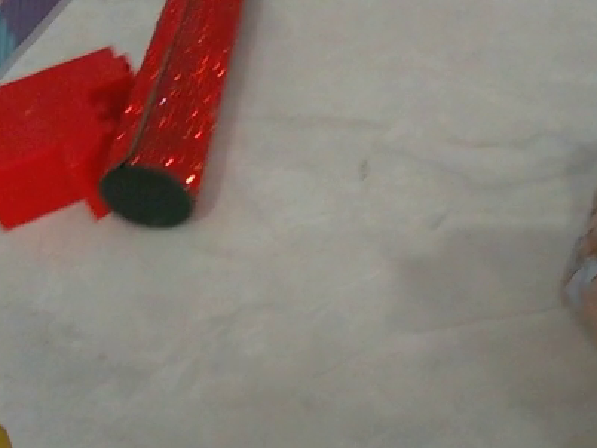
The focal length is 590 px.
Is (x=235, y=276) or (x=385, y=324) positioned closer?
(x=385, y=324)

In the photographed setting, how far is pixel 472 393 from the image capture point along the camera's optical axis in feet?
0.597

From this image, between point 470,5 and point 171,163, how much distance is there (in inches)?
8.19

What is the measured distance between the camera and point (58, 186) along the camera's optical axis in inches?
9.88

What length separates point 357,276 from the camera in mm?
217

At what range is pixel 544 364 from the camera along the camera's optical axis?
0.185 metres

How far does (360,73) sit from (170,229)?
0.129 metres

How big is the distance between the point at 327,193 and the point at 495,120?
0.282 ft

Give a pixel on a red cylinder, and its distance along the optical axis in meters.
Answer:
(178, 86), 0.248 meters

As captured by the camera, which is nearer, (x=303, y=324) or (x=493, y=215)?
(x=303, y=324)

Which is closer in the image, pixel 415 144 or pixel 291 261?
pixel 291 261

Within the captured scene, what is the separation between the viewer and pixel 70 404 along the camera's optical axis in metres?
0.197

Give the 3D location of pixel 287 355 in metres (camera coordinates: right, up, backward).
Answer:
(-0.004, -0.045, -0.199)

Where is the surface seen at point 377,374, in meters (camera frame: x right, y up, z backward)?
(0.026, -0.050, -0.190)

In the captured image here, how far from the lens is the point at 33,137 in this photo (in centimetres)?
24.5

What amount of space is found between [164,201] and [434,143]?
120 millimetres

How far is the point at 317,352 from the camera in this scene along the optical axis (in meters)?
0.198

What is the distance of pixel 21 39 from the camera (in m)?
0.465
